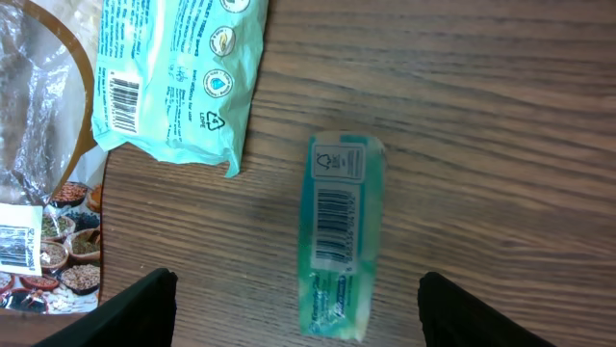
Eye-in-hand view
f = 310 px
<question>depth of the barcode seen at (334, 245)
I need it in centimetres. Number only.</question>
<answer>11.0</answer>
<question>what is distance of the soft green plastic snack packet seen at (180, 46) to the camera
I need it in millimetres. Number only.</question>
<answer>135</answer>
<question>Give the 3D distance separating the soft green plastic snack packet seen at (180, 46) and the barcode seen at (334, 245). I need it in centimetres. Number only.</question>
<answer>10.6</answer>
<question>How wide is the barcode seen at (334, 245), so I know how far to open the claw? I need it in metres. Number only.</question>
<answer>0.015</answer>
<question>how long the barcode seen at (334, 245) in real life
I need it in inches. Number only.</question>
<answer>1.2</answer>
